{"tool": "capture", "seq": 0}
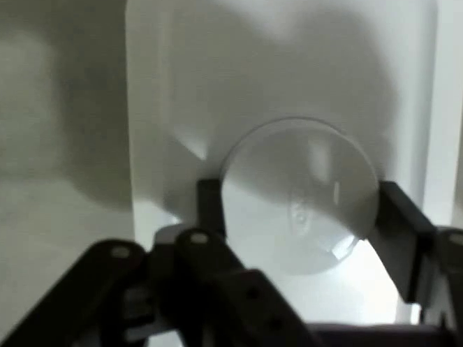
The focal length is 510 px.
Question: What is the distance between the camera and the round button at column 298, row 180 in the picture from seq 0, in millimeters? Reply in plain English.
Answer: The round button at column 298, row 180 in the picture from seq 0 lies at roughly 169 mm from the camera.

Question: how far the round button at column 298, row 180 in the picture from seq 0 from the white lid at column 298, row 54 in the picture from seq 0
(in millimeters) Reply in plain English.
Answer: A straight line from the round button at column 298, row 180 in the picture from seq 0 to the white lid at column 298, row 54 in the picture from seq 0 would be 41 mm long.

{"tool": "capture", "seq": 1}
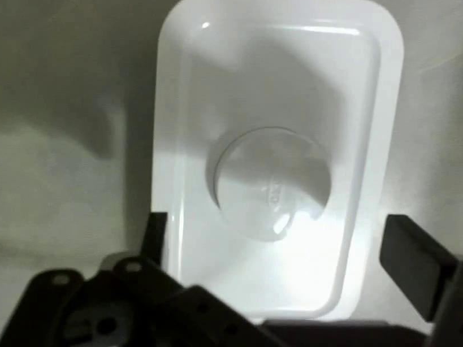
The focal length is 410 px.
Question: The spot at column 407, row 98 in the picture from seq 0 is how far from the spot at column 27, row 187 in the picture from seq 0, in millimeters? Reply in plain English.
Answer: The segment joining the spot at column 27, row 187 in the picture from seq 0 and the spot at column 407, row 98 in the picture from seq 0 has a length of 188 mm.

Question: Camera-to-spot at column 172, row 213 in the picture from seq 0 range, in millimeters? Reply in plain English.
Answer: The spot at column 172, row 213 in the picture from seq 0 sits 177 mm from the camera.

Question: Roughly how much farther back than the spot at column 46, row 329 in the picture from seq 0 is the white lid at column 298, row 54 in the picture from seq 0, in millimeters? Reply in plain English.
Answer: From the viewpoint, the white lid at column 298, row 54 in the picture from seq 0 is farther than the spot at column 46, row 329 in the picture from seq 0 by approximately 74 mm.

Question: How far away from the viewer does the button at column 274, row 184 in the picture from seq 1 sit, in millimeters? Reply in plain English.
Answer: The estimated depth of the button at column 274, row 184 in the picture from seq 1 from the camera is 196 mm.

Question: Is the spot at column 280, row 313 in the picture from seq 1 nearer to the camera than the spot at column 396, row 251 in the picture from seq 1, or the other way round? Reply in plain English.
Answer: Between the spot at column 396, row 251 in the picture from seq 1 and the spot at column 280, row 313 in the picture from seq 1, the one closer to the camera is the spot at column 396, row 251 in the picture from seq 1.

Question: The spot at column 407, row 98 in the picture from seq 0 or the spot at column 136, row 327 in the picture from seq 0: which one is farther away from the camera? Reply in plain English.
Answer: Of the spot at column 407, row 98 in the picture from seq 0 and the spot at column 136, row 327 in the picture from seq 0, the more remote from the camera is the spot at column 407, row 98 in the picture from seq 0.

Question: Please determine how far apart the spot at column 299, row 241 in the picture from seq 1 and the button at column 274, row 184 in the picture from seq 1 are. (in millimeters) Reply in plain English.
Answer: The segment joining the spot at column 299, row 241 in the picture from seq 1 and the button at column 274, row 184 in the picture from seq 1 has a length of 40 mm.

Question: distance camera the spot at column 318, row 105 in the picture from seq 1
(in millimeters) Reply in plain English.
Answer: The distance between the lens and the spot at column 318, row 105 in the picture from seq 1 is 200 mm.

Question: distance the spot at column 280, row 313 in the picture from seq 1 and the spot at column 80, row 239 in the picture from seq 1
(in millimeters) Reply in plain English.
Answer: The direct distance between the spot at column 280, row 313 in the picture from seq 1 and the spot at column 80, row 239 in the picture from seq 1 works out to 116 mm.

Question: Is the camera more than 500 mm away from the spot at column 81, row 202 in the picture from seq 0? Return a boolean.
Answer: false

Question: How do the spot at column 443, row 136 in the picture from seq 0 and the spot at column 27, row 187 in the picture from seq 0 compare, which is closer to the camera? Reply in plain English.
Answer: Looking at the spot at column 443, row 136 in the picture from seq 0 and the spot at column 27, row 187 in the picture from seq 0, what sits nearer the lens is the spot at column 443, row 136 in the picture from seq 0.

